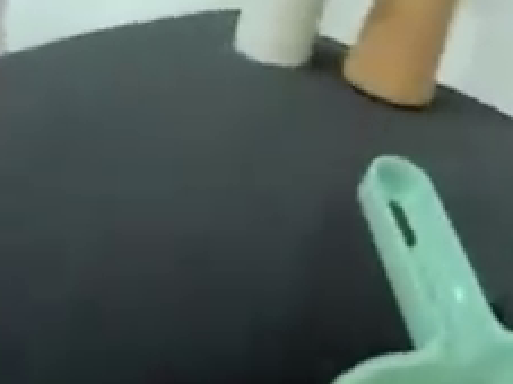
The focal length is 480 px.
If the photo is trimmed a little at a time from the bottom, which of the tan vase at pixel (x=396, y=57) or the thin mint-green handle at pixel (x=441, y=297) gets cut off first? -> the thin mint-green handle
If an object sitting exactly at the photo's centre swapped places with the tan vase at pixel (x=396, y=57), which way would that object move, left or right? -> right
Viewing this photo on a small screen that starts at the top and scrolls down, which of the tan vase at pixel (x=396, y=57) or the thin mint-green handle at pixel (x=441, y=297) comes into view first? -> the tan vase
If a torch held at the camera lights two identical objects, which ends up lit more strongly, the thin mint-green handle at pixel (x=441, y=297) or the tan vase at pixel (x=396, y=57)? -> the thin mint-green handle
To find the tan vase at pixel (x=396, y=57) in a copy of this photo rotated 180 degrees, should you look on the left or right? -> left
